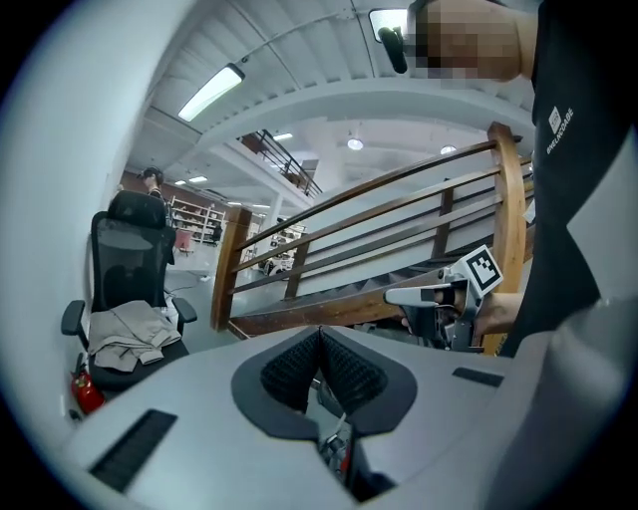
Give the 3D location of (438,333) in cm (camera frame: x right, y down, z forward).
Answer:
(24.1, 16.1, 22.9)

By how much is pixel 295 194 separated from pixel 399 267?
4342 mm

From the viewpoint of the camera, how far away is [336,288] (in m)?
2.301

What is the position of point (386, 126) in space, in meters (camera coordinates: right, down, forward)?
(2.169, -3.917, 3.603)

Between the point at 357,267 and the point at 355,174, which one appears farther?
the point at 355,174

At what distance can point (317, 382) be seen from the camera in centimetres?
102.4

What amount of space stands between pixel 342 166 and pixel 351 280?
505.2 centimetres

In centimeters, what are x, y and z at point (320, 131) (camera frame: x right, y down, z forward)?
(14.3, -396.1, 418.2)

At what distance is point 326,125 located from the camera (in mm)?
3958

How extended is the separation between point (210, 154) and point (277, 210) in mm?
2551

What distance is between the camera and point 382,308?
0.899 metres

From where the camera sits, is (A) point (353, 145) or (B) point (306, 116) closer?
(B) point (306, 116)

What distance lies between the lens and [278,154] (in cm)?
444.3

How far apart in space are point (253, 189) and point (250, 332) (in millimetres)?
4859

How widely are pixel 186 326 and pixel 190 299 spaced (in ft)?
2.262

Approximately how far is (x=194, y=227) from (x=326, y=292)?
5.394 meters

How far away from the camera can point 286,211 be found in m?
5.794

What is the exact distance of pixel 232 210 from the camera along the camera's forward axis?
1351 millimetres

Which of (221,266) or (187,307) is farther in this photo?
(221,266)

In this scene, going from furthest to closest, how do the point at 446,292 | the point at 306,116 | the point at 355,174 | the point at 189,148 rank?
the point at 355,174
the point at 189,148
the point at 306,116
the point at 446,292

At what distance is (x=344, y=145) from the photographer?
4682 mm

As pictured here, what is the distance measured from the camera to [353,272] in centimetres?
243.0

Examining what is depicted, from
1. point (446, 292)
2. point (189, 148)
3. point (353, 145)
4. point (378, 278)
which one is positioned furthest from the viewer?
point (353, 145)
